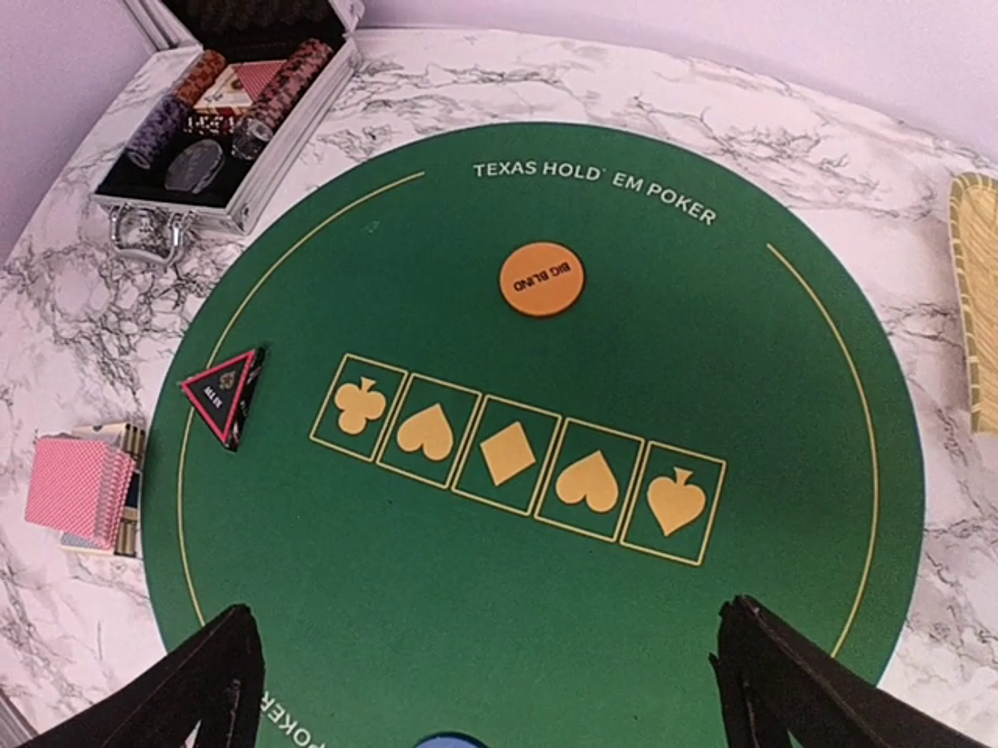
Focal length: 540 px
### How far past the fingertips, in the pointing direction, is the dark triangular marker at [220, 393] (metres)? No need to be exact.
0.21 metres

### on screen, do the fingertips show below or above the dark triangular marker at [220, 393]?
Below

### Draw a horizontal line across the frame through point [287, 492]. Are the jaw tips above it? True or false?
False

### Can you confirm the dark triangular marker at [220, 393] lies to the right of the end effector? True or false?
False

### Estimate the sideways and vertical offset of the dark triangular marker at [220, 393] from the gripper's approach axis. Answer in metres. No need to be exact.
0.17 metres to the left, then 0.06 metres down

